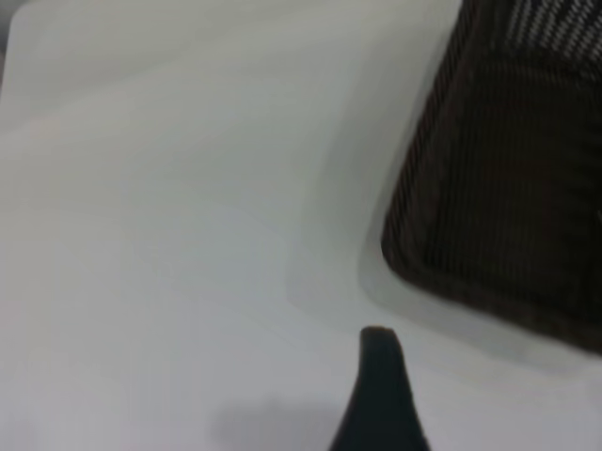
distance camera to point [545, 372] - 0.472 m
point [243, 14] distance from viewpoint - 0.598 m
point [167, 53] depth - 0.586 m
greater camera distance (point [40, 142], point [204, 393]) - point [40, 142]
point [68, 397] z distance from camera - 0.480 m
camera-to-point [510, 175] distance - 0.520 m
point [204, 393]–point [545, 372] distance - 0.278 m
